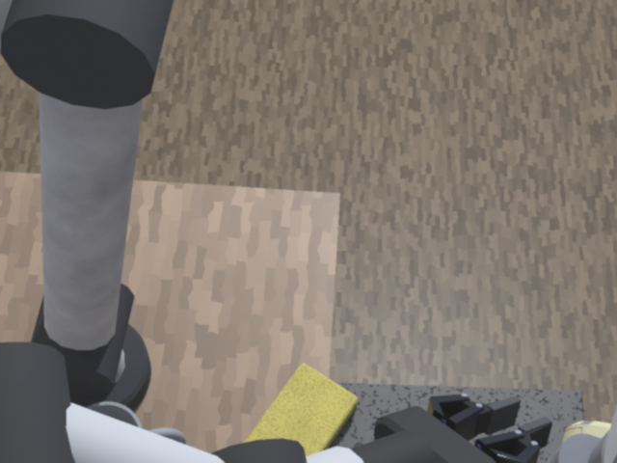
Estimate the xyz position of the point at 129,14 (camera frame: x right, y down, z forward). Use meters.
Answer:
(-0.095, -0.116, 0.634)

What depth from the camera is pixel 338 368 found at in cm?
219.2

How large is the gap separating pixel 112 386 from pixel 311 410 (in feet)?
0.677

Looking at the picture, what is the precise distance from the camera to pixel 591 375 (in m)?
2.191

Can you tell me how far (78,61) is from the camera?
25.69 inches

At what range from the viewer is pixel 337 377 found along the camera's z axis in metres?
2.184

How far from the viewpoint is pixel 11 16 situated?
63.9 centimetres

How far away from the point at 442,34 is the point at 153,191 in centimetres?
135.4

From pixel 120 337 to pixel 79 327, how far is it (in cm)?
9.3

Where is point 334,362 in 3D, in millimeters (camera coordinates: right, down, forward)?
(48, 244, 2198)

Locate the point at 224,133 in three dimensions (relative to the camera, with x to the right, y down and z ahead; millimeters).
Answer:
(-173, -201, 2430)

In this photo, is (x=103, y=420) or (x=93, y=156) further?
(x=93, y=156)

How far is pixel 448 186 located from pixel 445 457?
1.639 meters

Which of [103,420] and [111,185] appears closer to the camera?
[103,420]

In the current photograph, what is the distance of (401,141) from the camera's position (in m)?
2.427

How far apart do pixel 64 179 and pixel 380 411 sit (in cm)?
53.3

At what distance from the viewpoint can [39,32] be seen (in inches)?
24.95

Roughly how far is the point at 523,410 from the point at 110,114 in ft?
2.169

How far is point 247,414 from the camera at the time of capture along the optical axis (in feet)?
4.015

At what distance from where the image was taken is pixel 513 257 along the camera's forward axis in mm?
2306
